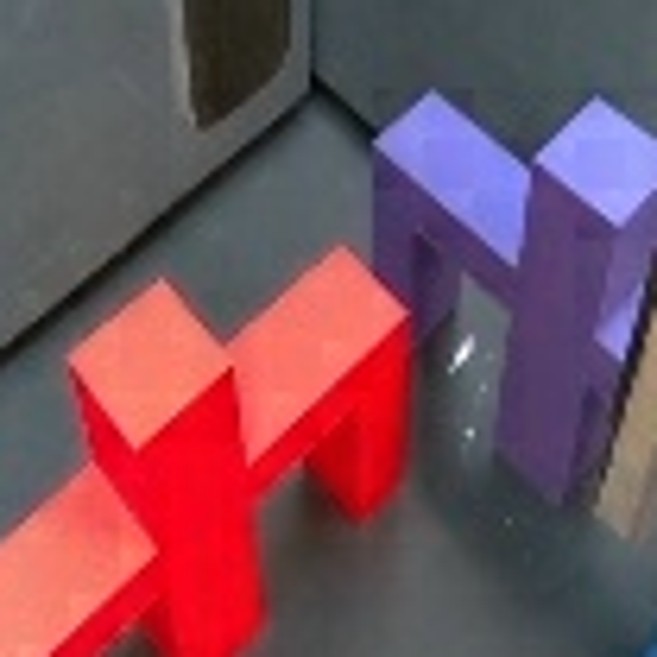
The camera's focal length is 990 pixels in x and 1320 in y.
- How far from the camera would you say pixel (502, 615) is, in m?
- About 0.318 meters
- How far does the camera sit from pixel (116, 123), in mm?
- About 401 millimeters
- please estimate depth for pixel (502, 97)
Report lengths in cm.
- About 42.3 centimeters
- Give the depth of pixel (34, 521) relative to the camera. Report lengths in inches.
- About 10.3 inches
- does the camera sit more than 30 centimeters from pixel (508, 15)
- Yes
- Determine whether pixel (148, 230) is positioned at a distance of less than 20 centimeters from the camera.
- No
